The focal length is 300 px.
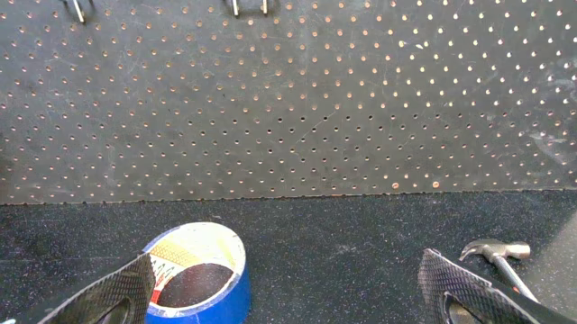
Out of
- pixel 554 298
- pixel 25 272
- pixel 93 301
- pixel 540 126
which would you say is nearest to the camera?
pixel 93 301

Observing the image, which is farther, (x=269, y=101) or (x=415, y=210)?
(x=415, y=210)

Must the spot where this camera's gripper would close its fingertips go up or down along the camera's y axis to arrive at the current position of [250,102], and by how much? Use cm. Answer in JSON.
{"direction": "up", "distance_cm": 10.1}

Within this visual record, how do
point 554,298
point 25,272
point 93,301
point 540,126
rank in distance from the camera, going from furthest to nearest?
1. point 540,126
2. point 25,272
3. point 554,298
4. point 93,301

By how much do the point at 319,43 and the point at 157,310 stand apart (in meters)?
0.277

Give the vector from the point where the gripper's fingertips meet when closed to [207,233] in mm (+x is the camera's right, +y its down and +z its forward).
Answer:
(-75, 34, 179)

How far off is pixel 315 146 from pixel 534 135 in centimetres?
26.2

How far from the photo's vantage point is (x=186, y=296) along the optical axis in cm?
26.3

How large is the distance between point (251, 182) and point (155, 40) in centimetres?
19.0

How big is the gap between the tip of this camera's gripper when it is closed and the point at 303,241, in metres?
0.225

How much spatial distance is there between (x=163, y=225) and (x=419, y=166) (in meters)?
0.318

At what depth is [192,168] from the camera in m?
0.368

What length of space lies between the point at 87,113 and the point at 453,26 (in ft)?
1.348

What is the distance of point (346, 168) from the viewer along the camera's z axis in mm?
366

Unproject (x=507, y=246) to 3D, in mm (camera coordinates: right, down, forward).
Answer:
(207, 77, 276)

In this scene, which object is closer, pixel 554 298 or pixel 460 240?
pixel 554 298

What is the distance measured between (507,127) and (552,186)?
11.7 cm

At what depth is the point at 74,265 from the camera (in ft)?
0.976

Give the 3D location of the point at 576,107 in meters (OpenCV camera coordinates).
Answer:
(0.331, -0.066, 0.336)

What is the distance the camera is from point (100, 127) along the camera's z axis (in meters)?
0.346

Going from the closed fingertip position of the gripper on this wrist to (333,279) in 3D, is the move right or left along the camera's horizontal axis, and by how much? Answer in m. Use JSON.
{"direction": "right", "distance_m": 0.043}

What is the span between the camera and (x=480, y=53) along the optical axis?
1.011ft

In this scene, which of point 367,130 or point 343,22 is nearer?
point 343,22

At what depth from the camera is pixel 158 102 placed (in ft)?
1.093

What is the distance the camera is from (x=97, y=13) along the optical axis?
0.970ft

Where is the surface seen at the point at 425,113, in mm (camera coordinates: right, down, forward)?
(158, -58, 336)

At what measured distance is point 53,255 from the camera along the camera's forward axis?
0.310 metres
